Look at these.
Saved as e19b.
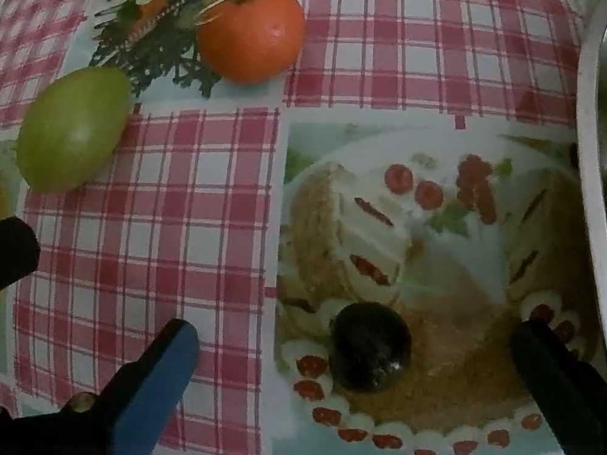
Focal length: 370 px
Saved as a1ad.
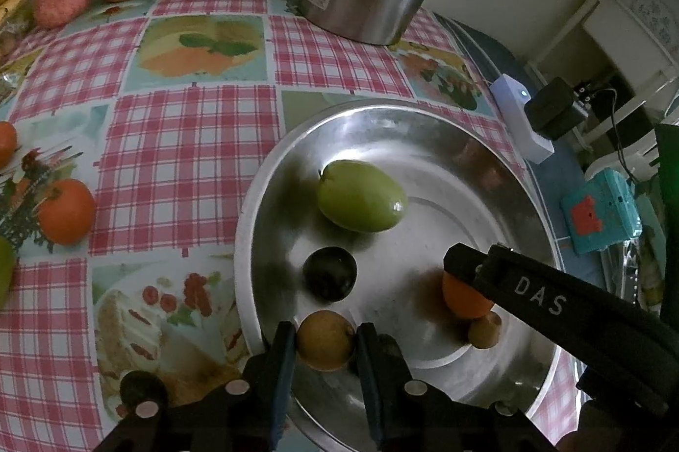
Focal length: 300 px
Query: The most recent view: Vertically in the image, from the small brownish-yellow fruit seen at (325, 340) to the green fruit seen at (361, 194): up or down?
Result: up
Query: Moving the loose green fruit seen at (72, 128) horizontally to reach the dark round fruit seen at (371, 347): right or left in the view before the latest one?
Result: right
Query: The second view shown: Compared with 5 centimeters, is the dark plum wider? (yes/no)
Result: no
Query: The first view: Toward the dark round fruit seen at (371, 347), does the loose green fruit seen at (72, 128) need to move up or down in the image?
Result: down
